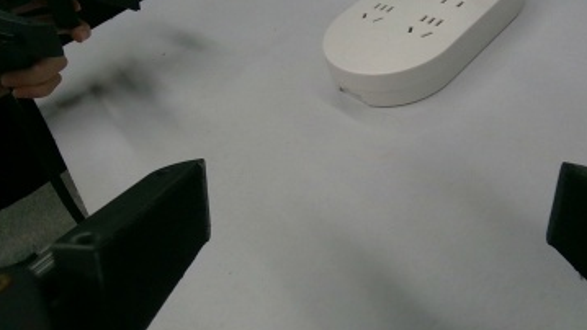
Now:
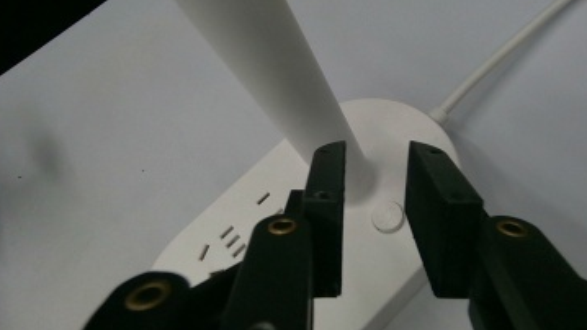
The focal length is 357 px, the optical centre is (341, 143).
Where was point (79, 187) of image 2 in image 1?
[223, 47]
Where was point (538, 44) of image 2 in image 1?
out of view
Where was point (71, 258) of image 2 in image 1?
[232, 77]
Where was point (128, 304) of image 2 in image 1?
on the gripper
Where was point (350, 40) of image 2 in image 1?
out of view
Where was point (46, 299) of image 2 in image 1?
[219, 97]
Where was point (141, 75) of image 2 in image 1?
out of view
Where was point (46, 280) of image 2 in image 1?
[215, 90]
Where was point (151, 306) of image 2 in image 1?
on the gripper
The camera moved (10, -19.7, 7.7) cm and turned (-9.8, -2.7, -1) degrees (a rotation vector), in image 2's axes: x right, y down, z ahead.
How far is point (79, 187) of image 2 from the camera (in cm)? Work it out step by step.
Match in image 1: (223, 47)
Lens distortion: small
With the camera's turn undone = (223, 47) rotated by (9.8, 2.7, 1) degrees = (237, -22)
Parallax in y = -22 − 187 = -209 px
Pixels from centre = -22 − 143 = -165 px
Depth = (focal length × move down − pixels from centre × move ahead) / parallax = (357 × (-19.7) − (-165) × 7.7) / (-209) = (-7032.9 − (-1270.5)) / (-209) = -5762.4 / (-209) = 27.6 cm
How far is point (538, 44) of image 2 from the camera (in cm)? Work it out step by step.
Match in image 1: out of view, so can't triangulate
Estimated depth ≈ 21.1 cm
